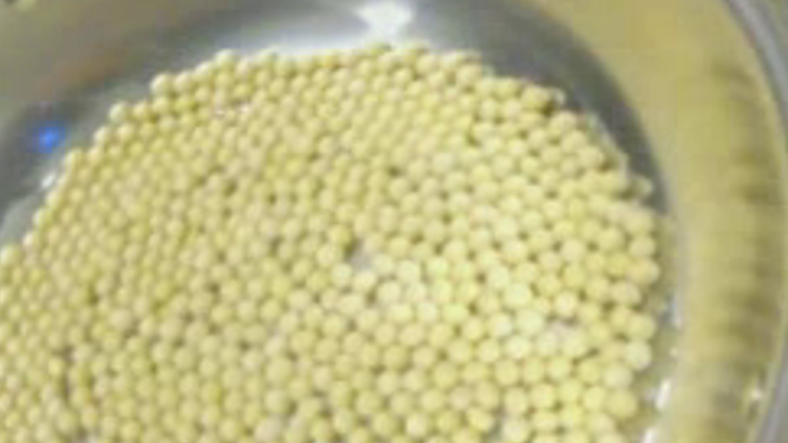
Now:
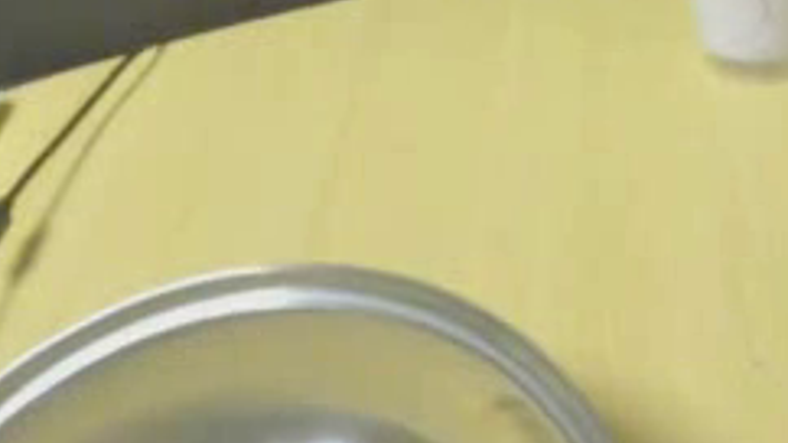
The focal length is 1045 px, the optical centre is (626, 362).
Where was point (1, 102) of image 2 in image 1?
out of view
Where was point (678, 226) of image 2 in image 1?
out of view
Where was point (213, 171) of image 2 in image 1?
out of view
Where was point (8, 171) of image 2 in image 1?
out of view
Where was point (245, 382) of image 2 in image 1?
out of view
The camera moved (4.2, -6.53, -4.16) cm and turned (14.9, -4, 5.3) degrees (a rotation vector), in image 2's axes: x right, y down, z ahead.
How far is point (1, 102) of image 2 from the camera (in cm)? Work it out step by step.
Match in image 1: out of view, so can't triangulate
Depth by eye ≈ 61.3 cm
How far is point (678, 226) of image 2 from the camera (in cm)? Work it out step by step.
Match in image 1: out of view, so can't triangulate
Depth by eye ≈ 40.6 cm
